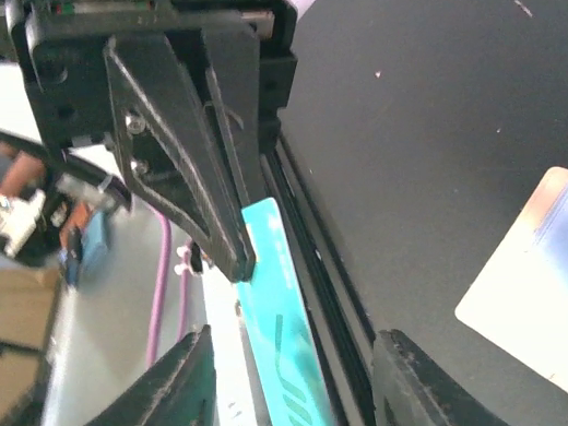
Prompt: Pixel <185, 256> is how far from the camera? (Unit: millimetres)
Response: 512 mm

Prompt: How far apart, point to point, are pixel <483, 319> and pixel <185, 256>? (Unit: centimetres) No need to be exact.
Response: 36 cm

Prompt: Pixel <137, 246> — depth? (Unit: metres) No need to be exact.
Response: 0.66 m

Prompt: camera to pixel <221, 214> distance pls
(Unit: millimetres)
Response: 120 mm

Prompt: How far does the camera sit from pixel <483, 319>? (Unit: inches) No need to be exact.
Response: 9 in

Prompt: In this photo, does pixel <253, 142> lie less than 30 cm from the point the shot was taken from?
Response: Yes

